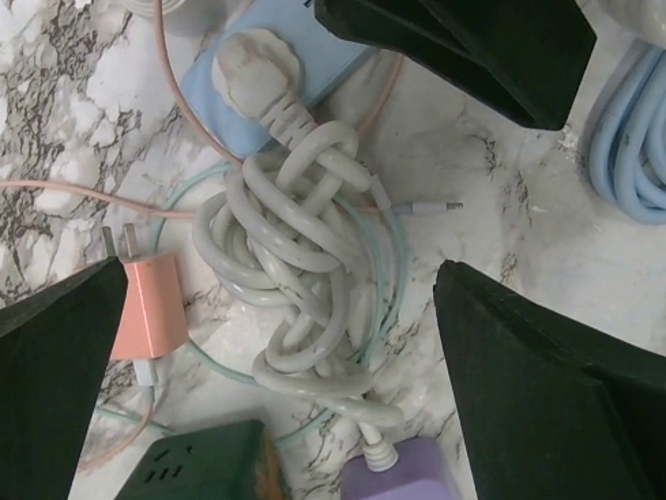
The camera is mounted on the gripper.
Suppose the robot is aiming for the purple power strip but is positioned above the green socket block located at x=217, y=477 by mistake. To fix this, should it move right or left? Answer in JSON. Answer: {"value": "right"}
Would a person facing the camera see the green socket block located at x=217, y=477 to the left of the purple power strip? Answer in JSON. Answer: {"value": "no"}
